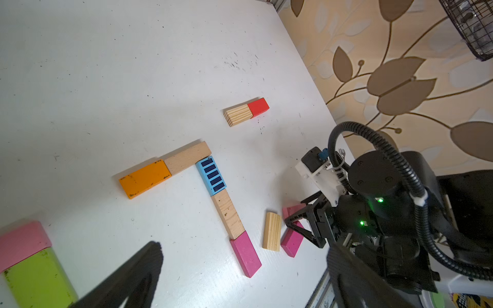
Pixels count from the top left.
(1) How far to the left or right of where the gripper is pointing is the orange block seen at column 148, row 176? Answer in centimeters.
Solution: Left by 13.5 centimeters.
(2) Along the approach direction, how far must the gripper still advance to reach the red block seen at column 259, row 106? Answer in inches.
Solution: Roughly 13.3 inches.
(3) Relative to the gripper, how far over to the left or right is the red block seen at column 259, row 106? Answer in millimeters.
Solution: Right by 31 millimeters.
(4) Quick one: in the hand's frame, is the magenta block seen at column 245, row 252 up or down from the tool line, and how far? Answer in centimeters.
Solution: Down by 17.1 centimeters.
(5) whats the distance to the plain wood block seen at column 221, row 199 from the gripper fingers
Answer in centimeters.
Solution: Roughly 19.2 centimeters.
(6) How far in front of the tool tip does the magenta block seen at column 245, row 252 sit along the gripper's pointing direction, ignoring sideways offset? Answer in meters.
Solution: Roughly 0.117 meters.
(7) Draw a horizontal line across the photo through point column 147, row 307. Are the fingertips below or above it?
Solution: Above.
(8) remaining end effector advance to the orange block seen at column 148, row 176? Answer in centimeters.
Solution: Roughly 13.5 centimeters.
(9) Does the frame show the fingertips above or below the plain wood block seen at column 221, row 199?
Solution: Below.
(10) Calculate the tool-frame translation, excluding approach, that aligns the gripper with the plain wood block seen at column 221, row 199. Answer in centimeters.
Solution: Left by 4.0 centimeters; down by 10.3 centimeters.
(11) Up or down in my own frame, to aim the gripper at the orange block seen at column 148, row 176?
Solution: Down.
